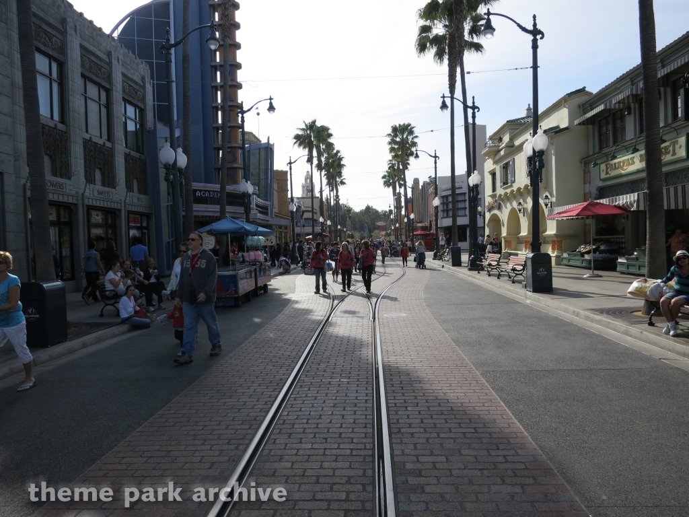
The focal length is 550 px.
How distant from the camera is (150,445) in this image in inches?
187

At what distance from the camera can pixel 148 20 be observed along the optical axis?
40406 millimetres

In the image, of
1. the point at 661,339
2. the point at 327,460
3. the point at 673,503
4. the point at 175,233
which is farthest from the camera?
the point at 175,233

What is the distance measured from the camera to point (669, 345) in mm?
8055

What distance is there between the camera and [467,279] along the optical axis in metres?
22.9

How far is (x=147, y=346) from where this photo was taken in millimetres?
9633

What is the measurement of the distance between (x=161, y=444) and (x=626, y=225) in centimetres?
2154

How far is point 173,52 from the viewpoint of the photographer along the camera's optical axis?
41938mm

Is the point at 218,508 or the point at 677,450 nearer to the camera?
the point at 218,508

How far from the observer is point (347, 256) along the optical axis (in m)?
18.0

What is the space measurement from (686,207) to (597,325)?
9.05 m

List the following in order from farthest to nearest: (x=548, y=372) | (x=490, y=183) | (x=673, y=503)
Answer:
(x=490, y=183) > (x=548, y=372) > (x=673, y=503)

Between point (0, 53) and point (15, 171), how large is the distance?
3169 millimetres

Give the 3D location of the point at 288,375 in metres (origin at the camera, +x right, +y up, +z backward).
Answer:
(-0.71, -1.49, -7.09)

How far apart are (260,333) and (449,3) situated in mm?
23159

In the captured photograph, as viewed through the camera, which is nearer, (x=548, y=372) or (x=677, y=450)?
(x=677, y=450)

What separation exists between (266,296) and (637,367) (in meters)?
12.3

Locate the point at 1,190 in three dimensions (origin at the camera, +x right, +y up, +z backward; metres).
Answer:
(-9.29, 1.85, -14.98)

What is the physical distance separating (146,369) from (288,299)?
29.2 ft

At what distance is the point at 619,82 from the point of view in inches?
821

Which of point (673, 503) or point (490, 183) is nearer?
point (673, 503)

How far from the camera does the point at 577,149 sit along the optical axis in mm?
25188

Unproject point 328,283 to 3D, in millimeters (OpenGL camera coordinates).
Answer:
(-674, -1004, -22641)
